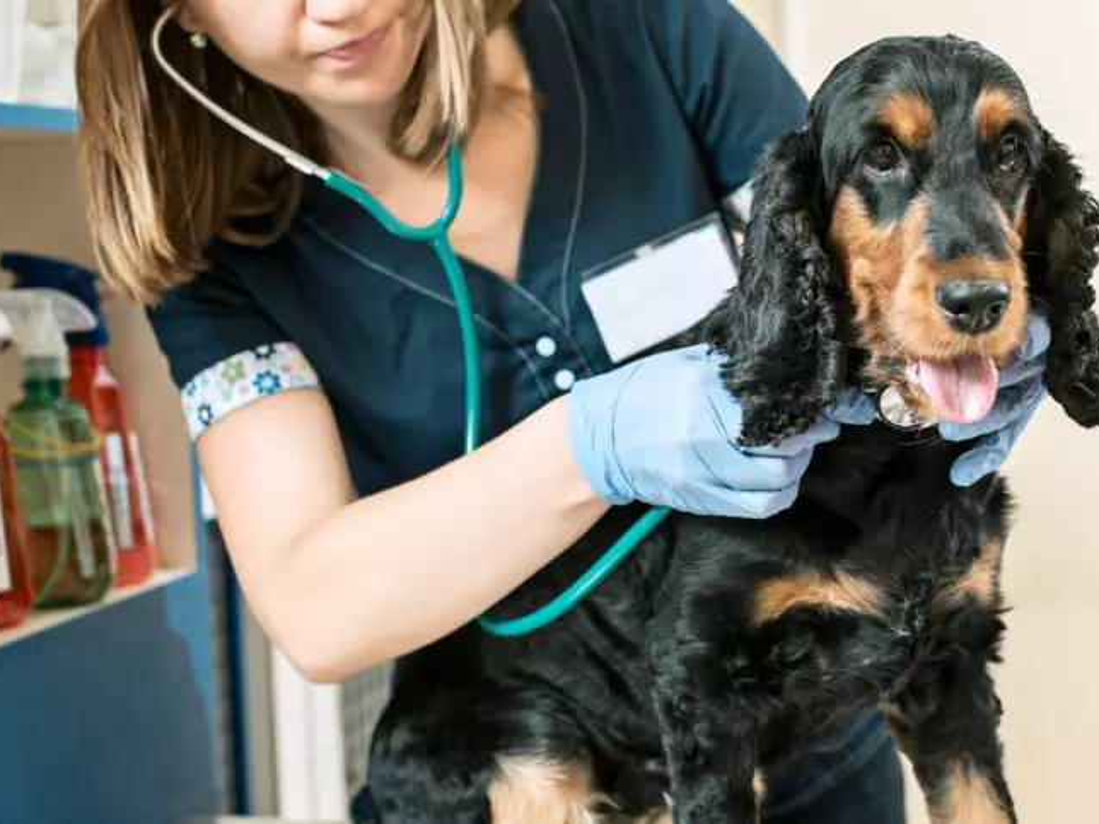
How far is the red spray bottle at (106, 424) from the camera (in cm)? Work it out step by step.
Edge pixels: (31, 252), (151, 580)
True size ≈ 36.0 cm
Size in pixels = √((151 - 31)² + (580 - 252)²) = 349 px
Focal length ≈ 1560 px
Depth = focal length × true size / size in pixels = 1560 × 36.0 / 349 = 160.9 cm
